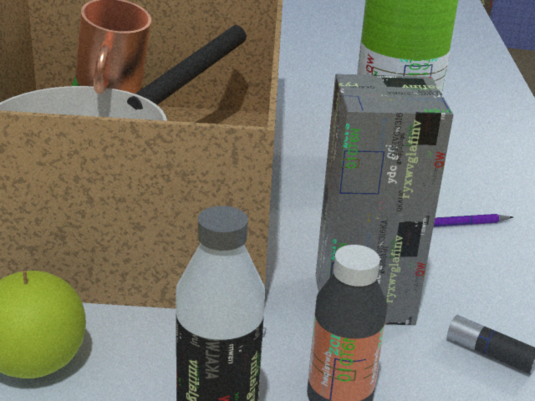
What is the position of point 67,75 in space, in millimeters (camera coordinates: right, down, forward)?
(-243, -152, 1032)

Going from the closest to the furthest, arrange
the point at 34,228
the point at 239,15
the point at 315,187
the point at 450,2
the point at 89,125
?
the point at 89,125
the point at 34,228
the point at 450,2
the point at 315,187
the point at 239,15

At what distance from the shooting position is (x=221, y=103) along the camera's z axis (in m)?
1.04

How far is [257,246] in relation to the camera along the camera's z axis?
67.6cm

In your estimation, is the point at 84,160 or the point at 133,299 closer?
the point at 84,160

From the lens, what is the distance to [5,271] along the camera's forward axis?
2.285 feet

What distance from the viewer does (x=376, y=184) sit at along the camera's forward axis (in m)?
0.64

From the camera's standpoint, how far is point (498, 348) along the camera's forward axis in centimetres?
66.3

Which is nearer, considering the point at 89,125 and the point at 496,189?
the point at 89,125

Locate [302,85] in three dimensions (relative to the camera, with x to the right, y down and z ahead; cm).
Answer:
(4.6, -15.3, 113.5)

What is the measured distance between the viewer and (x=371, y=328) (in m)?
0.57

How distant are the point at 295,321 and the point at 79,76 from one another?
0.35 meters

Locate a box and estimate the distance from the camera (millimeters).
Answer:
(384,180), 634 millimeters

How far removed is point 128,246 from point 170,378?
0.11 m

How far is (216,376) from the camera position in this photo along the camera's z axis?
1.755 feet

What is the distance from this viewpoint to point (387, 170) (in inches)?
24.79

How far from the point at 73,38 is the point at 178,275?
0.43m

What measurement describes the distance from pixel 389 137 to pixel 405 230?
3.29 inches

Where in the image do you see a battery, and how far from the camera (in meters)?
[492, 343], 0.665 meters
